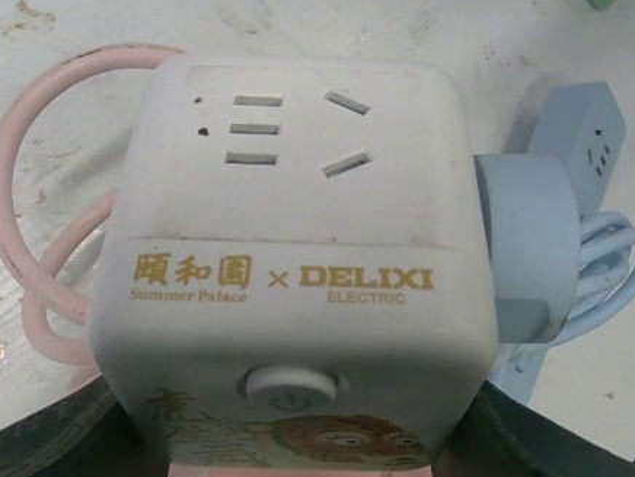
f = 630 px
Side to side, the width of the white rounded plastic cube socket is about 5.2 cm.
